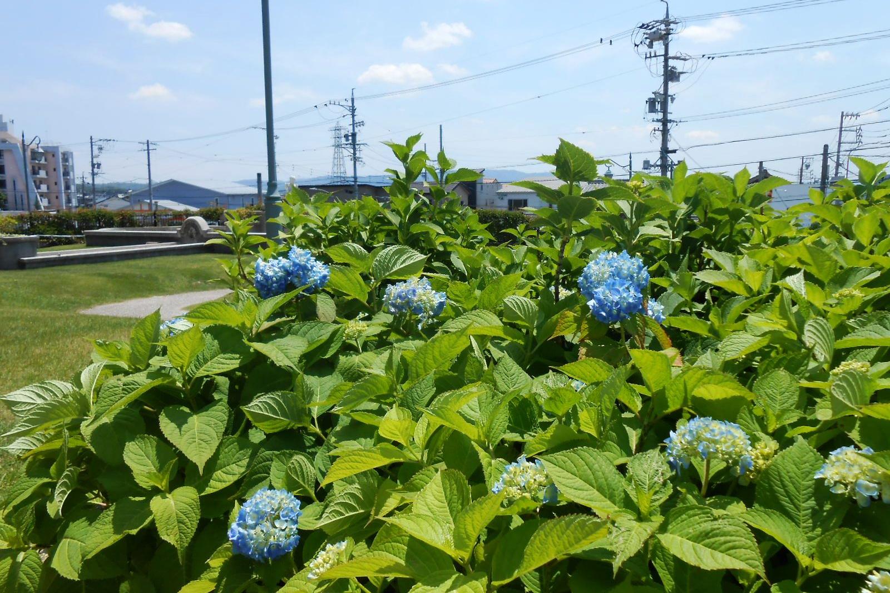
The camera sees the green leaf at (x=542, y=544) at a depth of 109.2 centimetres.
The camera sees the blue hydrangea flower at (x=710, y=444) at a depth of 111.8 centimetres.
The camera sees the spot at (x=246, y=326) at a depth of 129.8 centimetres.
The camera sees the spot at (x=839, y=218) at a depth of 147.8 centimetres.
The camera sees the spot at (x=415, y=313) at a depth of 132.4 centimetres.
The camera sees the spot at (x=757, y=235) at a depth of 146.6 centimetres.
